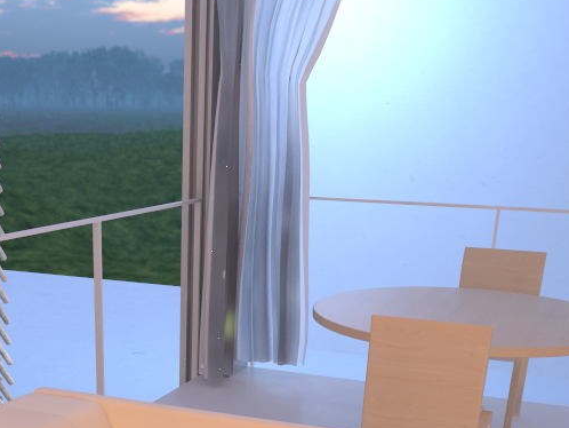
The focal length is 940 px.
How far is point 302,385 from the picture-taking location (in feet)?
8.81

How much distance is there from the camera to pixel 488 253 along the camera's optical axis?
2475 mm

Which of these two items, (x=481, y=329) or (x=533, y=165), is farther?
(x=533, y=165)

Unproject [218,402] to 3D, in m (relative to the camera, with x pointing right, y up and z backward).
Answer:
(-0.17, -0.48, -2.48)

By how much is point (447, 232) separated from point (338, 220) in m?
0.98

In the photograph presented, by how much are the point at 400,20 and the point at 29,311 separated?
480 centimetres

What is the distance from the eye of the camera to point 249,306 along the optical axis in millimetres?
2692

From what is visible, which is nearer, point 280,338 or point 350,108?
point 280,338

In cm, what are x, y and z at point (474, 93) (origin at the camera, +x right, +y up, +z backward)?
(153, 88, -866)

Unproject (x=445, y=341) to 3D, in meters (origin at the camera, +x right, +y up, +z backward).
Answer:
(0.26, -0.20, -1.56)

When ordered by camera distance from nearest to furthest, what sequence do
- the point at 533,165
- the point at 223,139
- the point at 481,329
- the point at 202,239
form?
the point at 481,329 → the point at 223,139 → the point at 202,239 → the point at 533,165

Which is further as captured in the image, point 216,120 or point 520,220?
point 520,220

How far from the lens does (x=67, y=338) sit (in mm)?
9323

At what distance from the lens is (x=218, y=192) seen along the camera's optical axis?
8.42ft

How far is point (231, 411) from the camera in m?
2.40

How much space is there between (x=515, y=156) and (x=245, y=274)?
6241mm

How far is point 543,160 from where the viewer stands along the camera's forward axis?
8.51m

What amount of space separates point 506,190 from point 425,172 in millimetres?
697

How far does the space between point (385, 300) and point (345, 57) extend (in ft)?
23.0

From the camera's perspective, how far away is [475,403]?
5.09 ft

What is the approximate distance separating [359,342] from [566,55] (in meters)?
2.79

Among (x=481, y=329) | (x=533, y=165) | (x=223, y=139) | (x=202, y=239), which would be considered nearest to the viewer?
(x=481, y=329)

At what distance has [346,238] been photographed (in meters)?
9.07
